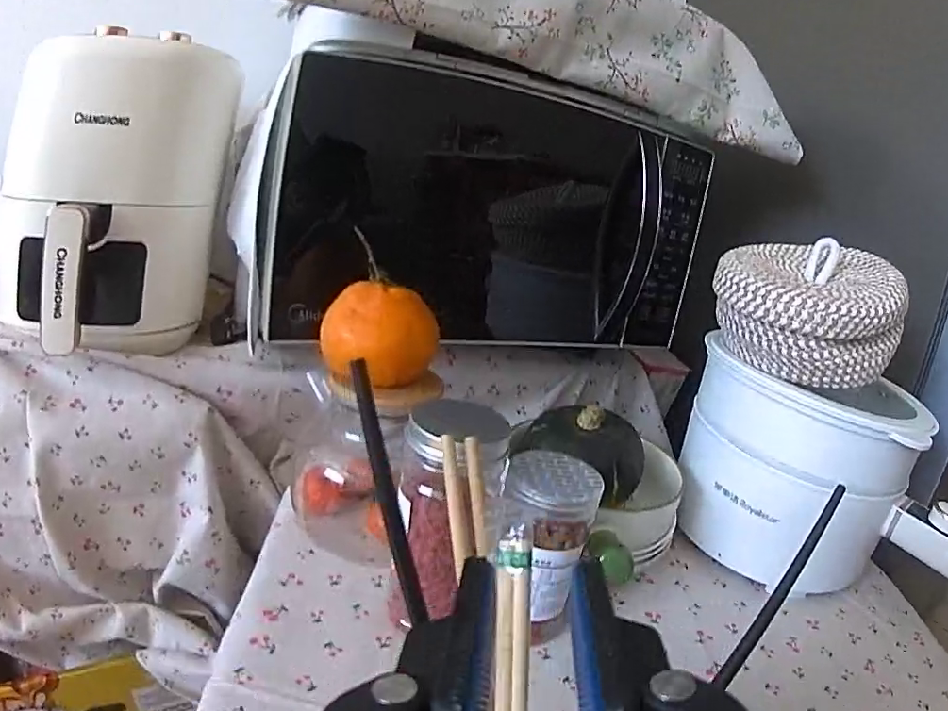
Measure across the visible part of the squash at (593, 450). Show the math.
Real size ≈ 9.4 cm
Edges: (536, 418), (640, 477)
Size in pixels = √((640 - 536)² + (477 - 418)²) = 120 px
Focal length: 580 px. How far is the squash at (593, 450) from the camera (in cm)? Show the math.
Distance from the camera = focal length · real size / size in pixels = 580 · 9.4 / 120 = 45.4 cm
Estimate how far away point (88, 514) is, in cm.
40.2
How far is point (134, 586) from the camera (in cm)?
45.6
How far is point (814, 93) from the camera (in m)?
0.61
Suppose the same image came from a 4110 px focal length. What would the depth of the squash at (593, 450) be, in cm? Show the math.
Distance from the camera = focal length · real size / size in pixels = 4110 · 9.4 / 120 = 321.9 cm
